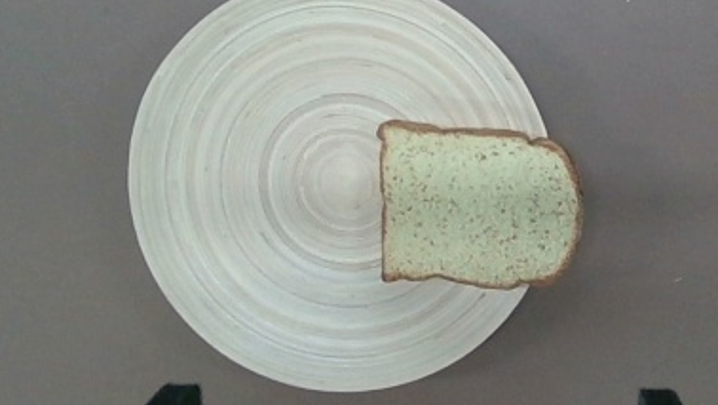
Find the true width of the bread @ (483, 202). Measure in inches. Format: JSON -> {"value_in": 5.5}
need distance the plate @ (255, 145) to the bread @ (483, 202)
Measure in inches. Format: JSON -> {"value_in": 6.8}
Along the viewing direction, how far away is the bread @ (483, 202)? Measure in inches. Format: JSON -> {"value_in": 19.9}
